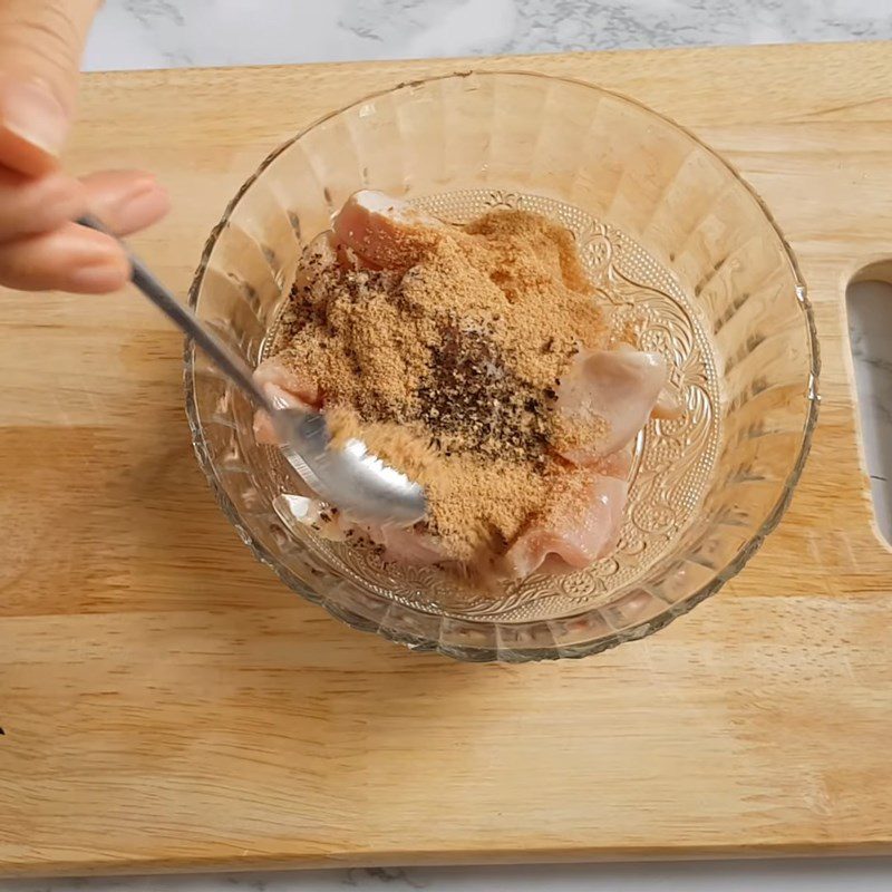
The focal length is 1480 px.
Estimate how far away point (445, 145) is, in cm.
44.7
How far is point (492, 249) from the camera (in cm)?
42.1
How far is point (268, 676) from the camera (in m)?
0.413
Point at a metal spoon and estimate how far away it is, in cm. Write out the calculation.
Position in the image: (299, 426)
Endpoints: (78, 222), (409, 523)
Size in the image = √((409 - 78)² + (523 - 222)²) = 447 px
True size ≈ 12.1 cm
Depth = focal length × true size / size in the image = 1480 × 12.1 / 447 = 40.1 cm
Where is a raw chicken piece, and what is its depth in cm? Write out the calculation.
Position in the image: (571, 526)
Endpoints: (514, 578), (624, 481)
Size in the image = √((624 - 514)² + (578 - 481)²) = 147 px
True size ≈ 3.9 cm
Depth = focal length × true size / size in the image = 1480 × 3.9 / 147 = 39.3 cm
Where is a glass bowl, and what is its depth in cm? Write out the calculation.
Position in the image: (636, 264)
Endpoints: (239, 197), (796, 478)
Size in the image = √((796 - 239)² + (478 - 197)²) = 624 px
True size ≈ 17.9 cm
Depth = focal length × true size / size in the image = 1480 × 17.9 / 624 = 42.5 cm
